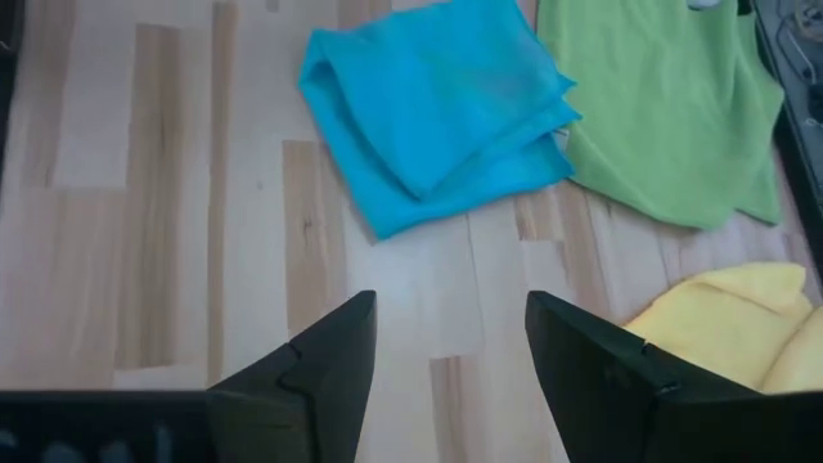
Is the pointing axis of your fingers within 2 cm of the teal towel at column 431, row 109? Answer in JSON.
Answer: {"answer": false}
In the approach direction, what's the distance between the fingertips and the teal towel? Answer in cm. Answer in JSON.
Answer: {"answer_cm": 22.7}
